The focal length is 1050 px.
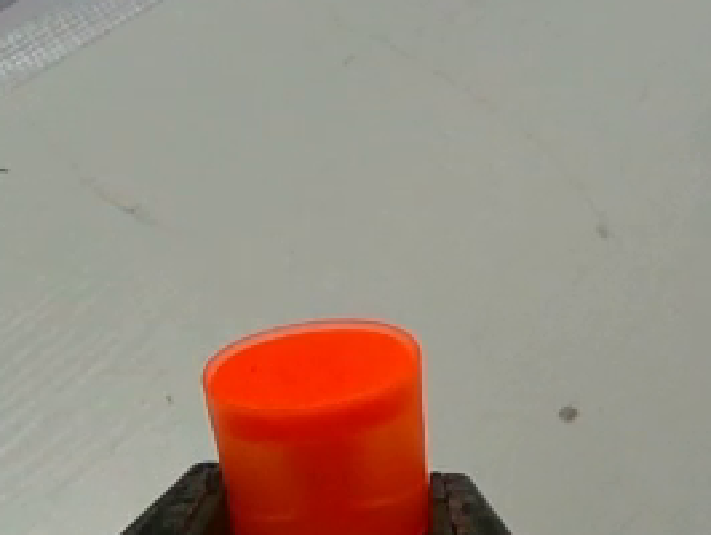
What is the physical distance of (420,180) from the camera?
382mm

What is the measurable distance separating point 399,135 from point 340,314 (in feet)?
0.256

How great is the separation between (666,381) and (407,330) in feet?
0.295

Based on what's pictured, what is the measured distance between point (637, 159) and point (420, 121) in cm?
8.3

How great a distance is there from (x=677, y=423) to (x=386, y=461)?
0.804 ft

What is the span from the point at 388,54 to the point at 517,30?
0.054 meters

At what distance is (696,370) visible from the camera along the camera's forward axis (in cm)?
35.6

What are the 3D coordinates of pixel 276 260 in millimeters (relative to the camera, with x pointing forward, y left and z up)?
(359, 27, 2)

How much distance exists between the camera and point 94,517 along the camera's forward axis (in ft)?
1.013

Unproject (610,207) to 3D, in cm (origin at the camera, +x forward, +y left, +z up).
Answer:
(38.6, -9.3, 2.1)

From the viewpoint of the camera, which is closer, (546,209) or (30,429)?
(30,429)

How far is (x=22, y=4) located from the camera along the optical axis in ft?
1.358

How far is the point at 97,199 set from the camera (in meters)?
0.364

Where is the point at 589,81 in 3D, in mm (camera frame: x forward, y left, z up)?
(415, -91, 71)

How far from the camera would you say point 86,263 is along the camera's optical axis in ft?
1.151

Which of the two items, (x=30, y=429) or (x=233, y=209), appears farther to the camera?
(x=233, y=209)

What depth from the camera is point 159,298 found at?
13.67 inches

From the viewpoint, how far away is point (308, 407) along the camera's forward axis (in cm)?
12.1

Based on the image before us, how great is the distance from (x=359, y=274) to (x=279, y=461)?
23.9 cm

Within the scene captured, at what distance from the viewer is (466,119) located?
39.9cm

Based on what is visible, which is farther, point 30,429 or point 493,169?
point 493,169
